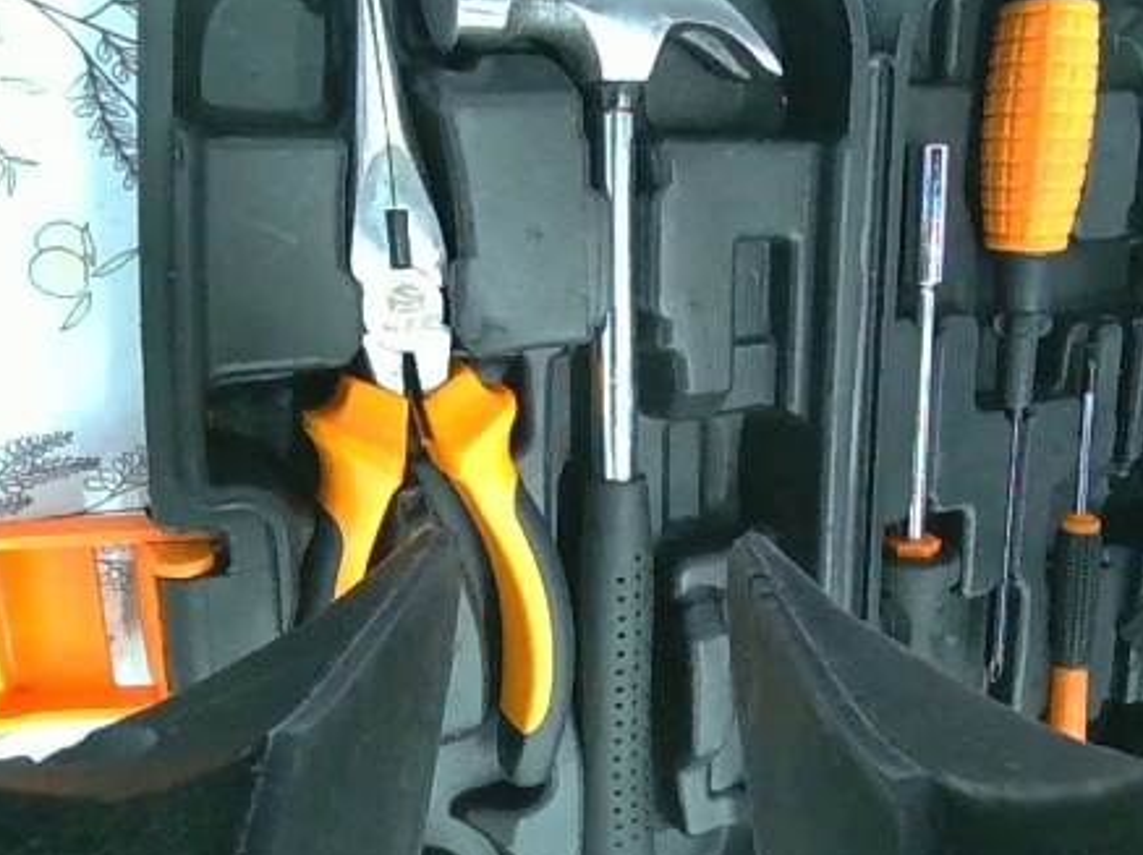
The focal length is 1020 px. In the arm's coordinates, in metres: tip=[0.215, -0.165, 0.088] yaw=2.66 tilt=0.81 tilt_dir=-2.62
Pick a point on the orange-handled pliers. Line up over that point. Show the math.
Orange-handled pliers: pixel (359, 435)
Where the gripper would land: (459, 471)
Gap right in the picture ≈ -0.018 m
Gap up in the picture ≈ 0.009 m
Picture right, in the arm's axes = (cos(yaw), sin(yaw)) = (cos(2.66), sin(2.66)) = (-0.886, 0.463)
Picture up, in the arm's axes = (-sin(yaw), cos(yaw)) = (-0.463, -0.886)
Move = gap right × picture right + gap up × picture up = -0.018 × (-0.886, 0.463) + 0.009 × (-0.463, -0.886) = (0.012, -0.016) m
Goal = tip + move = (0.215, -0.165) + (0.012, -0.016) = (0.227, -0.181) m
Length of the move = √(0.012² + (-0.016)²) = 0.02000 m
Lined up before the move (within 0.02 m)? 0.02000 ≥ 0.02, so no
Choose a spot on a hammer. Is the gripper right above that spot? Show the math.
Hammer: pixel (602, 6)
Where the gripper would land: (459, 471)
Gap right in the picture ≈ 0.031 m
Gap up in the picture ≈ 0.086 m
Picture right, in the arm's axes = (cos(yaw), sin(yaw)) = (cos(2.66), sin(2.66)) = (-0.886, 0.463)
Picture up, in the arm's axes = (-sin(yaw), cos(yaw)) = (-0.463, -0.886)
Move = gap right × picture right + gap up × picture up = 0.031 × (-0.886, 0.463) + 0.086 × (-0.463, -0.886) = (-0.067, -0.062) m
Goal = tip + move = (0.215, -0.165) + (-0.067, -0.062) = (0.148, -0.227) m
Length of the move = √((-0.067)² + (-0.062)²) = 0.091 m
Lined up (within 0.02 m)? 0.091 ≥ 0.02, so no
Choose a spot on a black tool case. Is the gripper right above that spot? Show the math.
Black tool case: pixel (772, 181)
Where the gripper would land: (459, 471)
Gap right in the picture ≈ 0.071 m
Gap up in the picture ≈ 0.055 m
Picture right, in the arm's axes = (cos(yaw), sin(yaw)) = (cos(2.66), sin(2.66)) = (-0.886, 0.463)
Picture up, in the arm's axes = (-sin(yaw), cos(yaw)) = (-0.463, -0.886)
Move = gap right × picture right + gap up × picture up = 0.071 × (-0.886, 0.463) + 0.055 × (-0.463, -0.886) = (-0.088, -0.016) m
Goal = tip + move = (0.215, -0.165) + (-0.088, -0.016) = (0.127, -0.181) m
Length of the move = √((-0.088)² + (-0.016)²) = 0.089 m
Lined up (within 0.02 m)? 0.089 ≥ 0.02, so no
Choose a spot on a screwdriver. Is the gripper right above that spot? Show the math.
Screwdriver: pixel (1044, 50)
Where the gripper would land: (459, 471)
Gap right in the picture ≈ 0.150 m
Gap up in the picture ≈ 0.086 m
Picture right, in the arm's axes = (cos(yaw), sin(yaw)) = (cos(2.66), sin(2.66)) = (-0.886, 0.463)
Picture up, in the arm's axes = (-sin(yaw), cos(yaw)) = (-0.463, -0.886)
Move = gap right × picture right + gap up × picture up = 0.150 × (-0.886, 0.463) + 0.086 × (-0.463, -0.886) = (-0.173, -0.007) m
Goal = tip + move = (0.215, -0.165) + (-0.173, -0.007) = (0.042, -0.172) m
Length of the move = √((-0.173)² + (-0.007)²) = 0.173 m
Lined up (within 0.02 m)? 0.173 ≥ 0.02, so no
